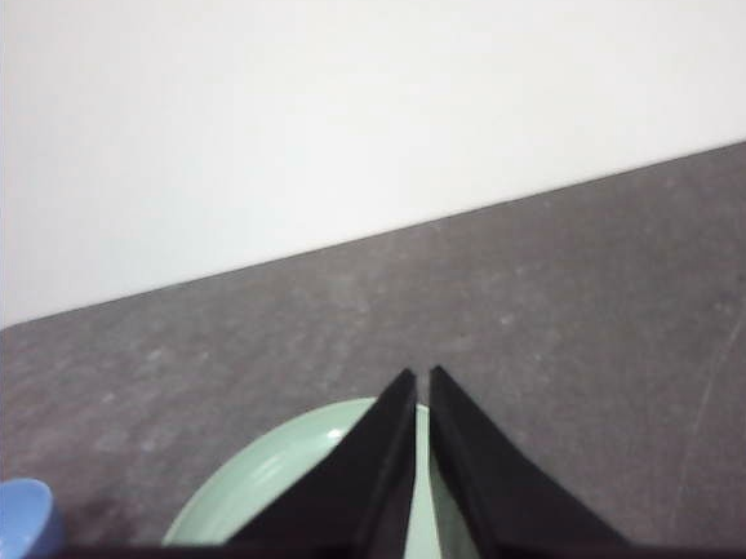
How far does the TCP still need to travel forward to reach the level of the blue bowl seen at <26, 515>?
212 millimetres

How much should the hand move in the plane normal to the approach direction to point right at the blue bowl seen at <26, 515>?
left: 280 millimetres / down: 255 millimetres

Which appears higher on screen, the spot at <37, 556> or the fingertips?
the fingertips

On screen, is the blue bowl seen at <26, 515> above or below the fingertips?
below

